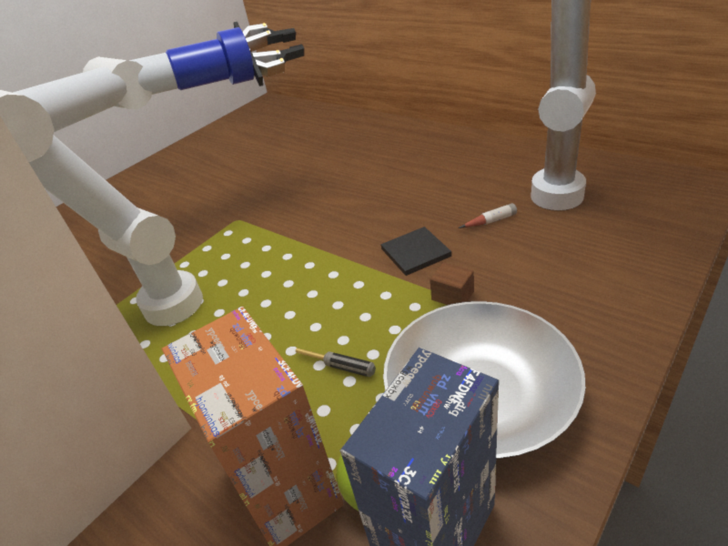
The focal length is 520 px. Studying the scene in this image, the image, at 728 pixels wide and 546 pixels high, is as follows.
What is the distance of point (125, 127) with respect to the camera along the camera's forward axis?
1.033 meters

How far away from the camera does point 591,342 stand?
55.7cm

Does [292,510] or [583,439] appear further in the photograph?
[583,439]

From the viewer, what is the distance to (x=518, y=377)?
0.531m

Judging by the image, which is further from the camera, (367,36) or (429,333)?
(367,36)

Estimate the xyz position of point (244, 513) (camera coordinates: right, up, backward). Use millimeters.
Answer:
(-107, -215, -466)

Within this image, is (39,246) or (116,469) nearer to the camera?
(39,246)

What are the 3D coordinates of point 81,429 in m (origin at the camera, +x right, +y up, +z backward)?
(-0.239, -0.133, -0.443)

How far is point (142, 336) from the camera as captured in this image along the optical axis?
0.666 metres

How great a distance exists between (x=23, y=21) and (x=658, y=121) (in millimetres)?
1009

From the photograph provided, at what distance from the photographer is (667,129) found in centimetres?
77.5

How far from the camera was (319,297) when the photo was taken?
0.675 metres

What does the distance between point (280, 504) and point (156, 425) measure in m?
0.174

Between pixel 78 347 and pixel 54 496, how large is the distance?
136 mm

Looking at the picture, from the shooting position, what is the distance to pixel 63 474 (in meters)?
0.442

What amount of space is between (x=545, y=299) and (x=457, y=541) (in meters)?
0.329

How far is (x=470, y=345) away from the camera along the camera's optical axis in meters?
0.567
